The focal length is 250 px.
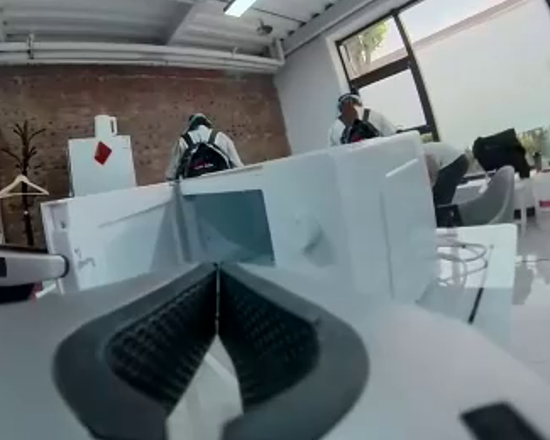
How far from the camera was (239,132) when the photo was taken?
10.518 ft

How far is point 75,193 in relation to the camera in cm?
157.0

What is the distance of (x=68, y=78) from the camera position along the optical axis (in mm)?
1759

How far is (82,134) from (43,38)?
1239 millimetres

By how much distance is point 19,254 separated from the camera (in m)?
0.18

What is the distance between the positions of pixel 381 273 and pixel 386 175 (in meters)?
0.11

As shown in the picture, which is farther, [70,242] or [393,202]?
[393,202]

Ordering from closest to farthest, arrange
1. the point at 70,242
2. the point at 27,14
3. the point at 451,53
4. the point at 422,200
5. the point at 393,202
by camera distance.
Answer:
the point at 70,242 → the point at 393,202 → the point at 422,200 → the point at 27,14 → the point at 451,53

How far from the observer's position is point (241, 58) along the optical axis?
2.71 metres

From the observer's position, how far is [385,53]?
2653 mm

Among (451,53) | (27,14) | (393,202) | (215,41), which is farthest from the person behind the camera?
(215,41)

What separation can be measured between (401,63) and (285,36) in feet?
5.42

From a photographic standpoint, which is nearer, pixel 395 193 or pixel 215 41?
pixel 395 193

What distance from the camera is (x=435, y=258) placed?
42.9cm

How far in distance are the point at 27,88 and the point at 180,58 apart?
169.5cm

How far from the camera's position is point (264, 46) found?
3191 mm

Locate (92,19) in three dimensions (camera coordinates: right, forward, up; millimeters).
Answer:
(-1771, 1559, 1895)

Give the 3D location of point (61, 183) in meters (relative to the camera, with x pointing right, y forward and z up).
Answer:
(-1.974, 1.885, 0.220)

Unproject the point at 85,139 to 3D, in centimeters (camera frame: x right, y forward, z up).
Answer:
(-146.3, 156.7, 55.0)

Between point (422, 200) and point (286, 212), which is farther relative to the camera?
point (422, 200)

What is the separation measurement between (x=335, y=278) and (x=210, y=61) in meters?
3.14

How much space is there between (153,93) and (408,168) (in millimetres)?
2881

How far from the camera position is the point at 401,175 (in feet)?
1.08
